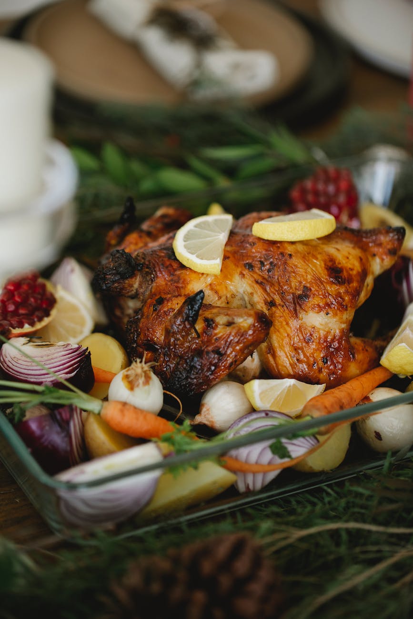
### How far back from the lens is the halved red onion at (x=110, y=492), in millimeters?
I'd estimate 603 mm.

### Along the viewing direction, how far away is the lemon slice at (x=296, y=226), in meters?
About 0.737 m.

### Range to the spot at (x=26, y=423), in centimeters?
Maybe 64.7 cm.

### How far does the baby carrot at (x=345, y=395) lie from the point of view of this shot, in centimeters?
69.5 cm.

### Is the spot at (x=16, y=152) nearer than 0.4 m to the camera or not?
No

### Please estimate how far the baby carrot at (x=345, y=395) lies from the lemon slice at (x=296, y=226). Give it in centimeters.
12.9 cm

